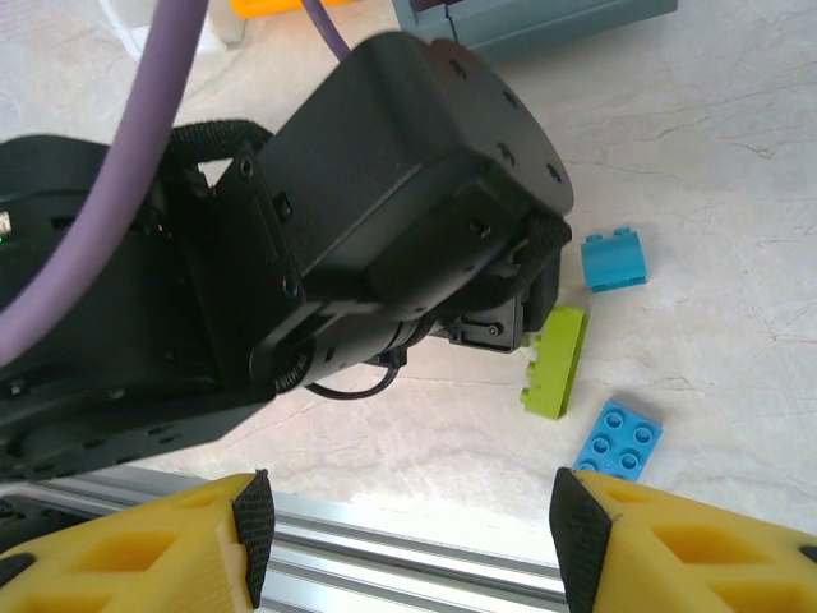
In a selfie-style mirrored version of this photo, is the long green lego near (x=558, y=362) on the left side?
[a] no [b] yes
-> b
Does the left side of the frame lie nearer to the long green lego near (x=558, y=362) than the right side does?
[a] yes [b] no
-> b
